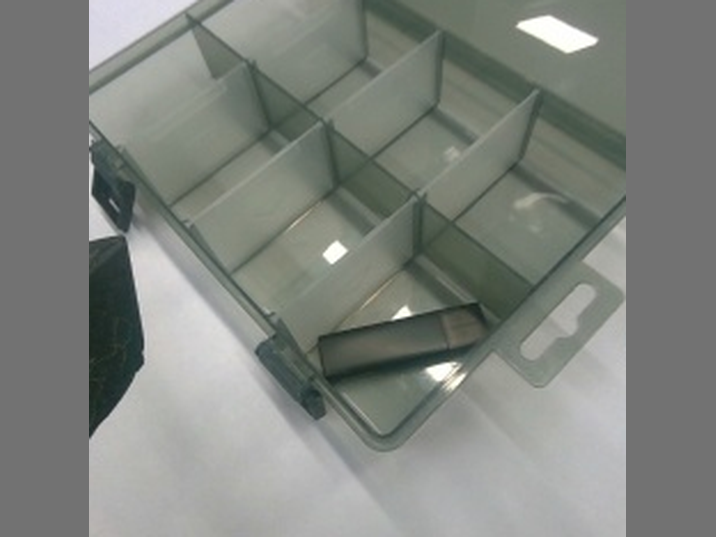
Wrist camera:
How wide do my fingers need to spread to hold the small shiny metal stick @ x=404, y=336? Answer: Roughly 17 mm
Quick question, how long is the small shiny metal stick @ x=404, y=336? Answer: Roughly 60 mm
